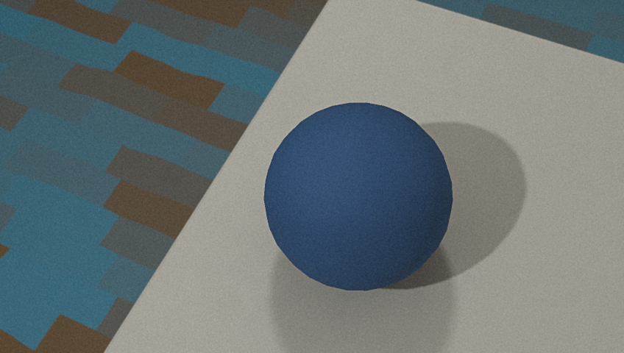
How far into the scene is the ball at pixel <358, 196>, counting from the camera? [centimetres] Use a full sentence.
Answer: Seen from the camera, the ball at pixel <358, 196> lies at a depth of 25.4 cm.
What distance is there between point <360, 147> and the ball at pixel <358, 196>? [centimetres] Use a full sentence.
Answer: The 3D distance between point <360, 147> and the ball at pixel <358, 196> comes to 1.6 cm.
Let me check the distance from point <330, 236> to point <48, 89>. [centimetres] Use a full sentence.
Answer: The real-world distance between point <330, 236> and point <48, 89> is approximately 126.3 cm.
For this image, determine the depth of point <360, 147>. [centimetres] Use a full sentence.
Answer: Point <360, 147> lies at roughly 25.8 cm from the camera.
What's the distance to point <293, 254> from the camera position? [centimetres] Use a full sentence.
Answer: The depth of point <293, 254> is 27.2 cm.
Which is farther out, point <284, 215> or point <327, 62>? Use a full sentence.
Answer: Between point <284, 215> and point <327, 62>, the greater distance from the camera belongs to point <327, 62>.
I'm wondering how far point <283, 167> is from point <293, 254>. [centimetres] Use a full sentence.
Answer: The Euclidean distance from point <293, 254> to point <283, 167> measures 3.0 cm.
Next, the distance between point <327, 62> and point <284, 215>. [centimetres] Use a full sentence.
Answer: A string stretched from point <327, 62> to point <284, 215> would measure 11.8 cm.
